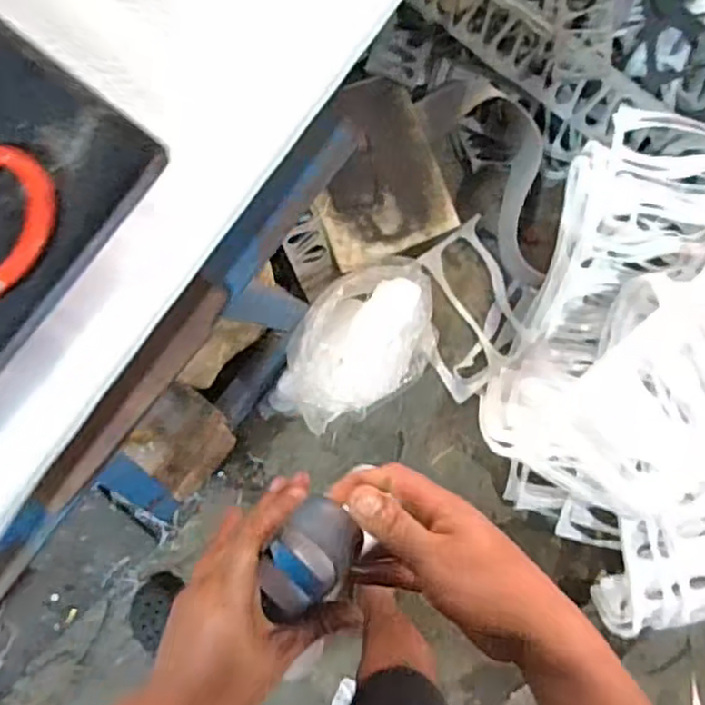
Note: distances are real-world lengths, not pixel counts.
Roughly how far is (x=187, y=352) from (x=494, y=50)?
969 mm

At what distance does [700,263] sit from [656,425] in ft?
0.973

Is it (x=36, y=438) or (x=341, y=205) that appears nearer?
(x=36, y=438)

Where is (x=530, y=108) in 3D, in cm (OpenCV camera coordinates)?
(32.8, -45.1, 122.1)

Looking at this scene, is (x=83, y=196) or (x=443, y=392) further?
(x=443, y=392)

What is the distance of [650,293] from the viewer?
1.164 metres

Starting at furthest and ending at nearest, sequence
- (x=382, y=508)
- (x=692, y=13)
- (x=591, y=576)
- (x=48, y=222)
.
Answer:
(x=591, y=576) → (x=692, y=13) → (x=382, y=508) → (x=48, y=222)

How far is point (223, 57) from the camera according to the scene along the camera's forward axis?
0.442 m

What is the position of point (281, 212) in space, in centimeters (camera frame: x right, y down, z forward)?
(-5.2, -10.3, 48.3)

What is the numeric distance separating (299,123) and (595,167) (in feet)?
2.682

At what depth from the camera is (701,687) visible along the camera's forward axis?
1218 mm

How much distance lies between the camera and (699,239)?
3.826ft

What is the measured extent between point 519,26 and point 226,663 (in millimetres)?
1120

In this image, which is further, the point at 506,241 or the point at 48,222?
the point at 506,241

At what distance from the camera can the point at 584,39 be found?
3.710 feet

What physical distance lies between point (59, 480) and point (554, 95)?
3.543ft

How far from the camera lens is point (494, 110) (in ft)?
3.961

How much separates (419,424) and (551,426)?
240mm

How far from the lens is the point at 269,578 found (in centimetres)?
44.0

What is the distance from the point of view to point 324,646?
1193 millimetres

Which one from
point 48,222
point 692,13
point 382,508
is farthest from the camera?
point 692,13

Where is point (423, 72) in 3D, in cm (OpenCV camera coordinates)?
(13.4, -52.6, 123.9)

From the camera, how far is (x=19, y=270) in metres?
0.321
